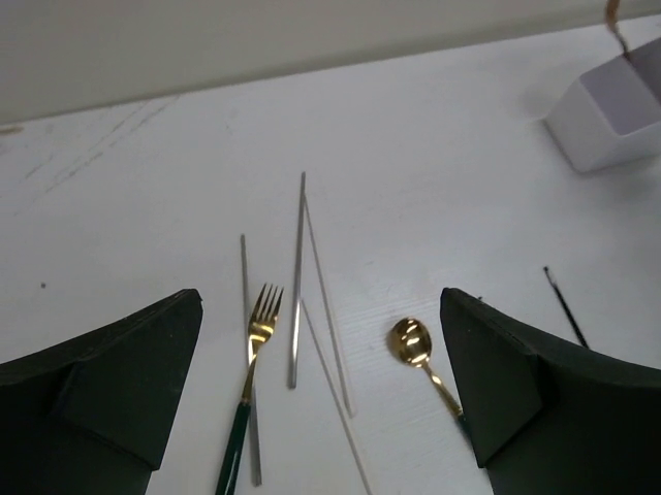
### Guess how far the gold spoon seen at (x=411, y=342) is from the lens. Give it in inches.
15.1 inches

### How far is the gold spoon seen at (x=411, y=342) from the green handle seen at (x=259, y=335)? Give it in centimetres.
14.5 centimetres

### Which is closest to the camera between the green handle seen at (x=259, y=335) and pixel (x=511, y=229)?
the green handle seen at (x=259, y=335)

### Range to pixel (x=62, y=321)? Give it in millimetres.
377 millimetres

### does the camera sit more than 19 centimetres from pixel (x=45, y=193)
yep

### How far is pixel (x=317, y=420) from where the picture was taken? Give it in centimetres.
36.4 centimetres

